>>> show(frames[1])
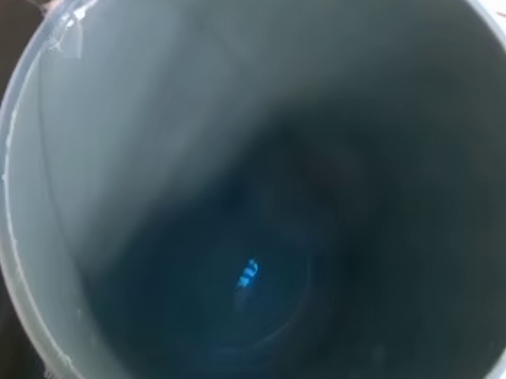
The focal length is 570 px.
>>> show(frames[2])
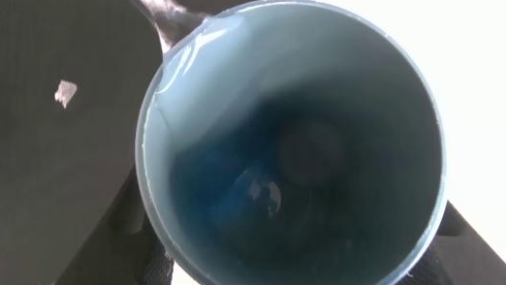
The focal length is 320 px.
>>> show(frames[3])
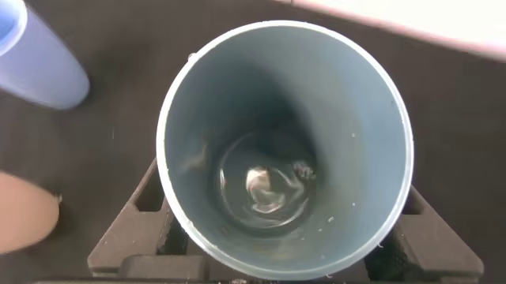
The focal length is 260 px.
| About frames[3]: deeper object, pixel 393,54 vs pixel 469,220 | pixel 393,54 |
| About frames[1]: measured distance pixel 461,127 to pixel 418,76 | 0.4 in |
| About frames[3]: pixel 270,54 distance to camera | 3.8 in |
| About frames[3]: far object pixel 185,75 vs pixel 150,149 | pixel 150,149 |
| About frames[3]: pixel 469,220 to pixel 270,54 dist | 10.6 in |
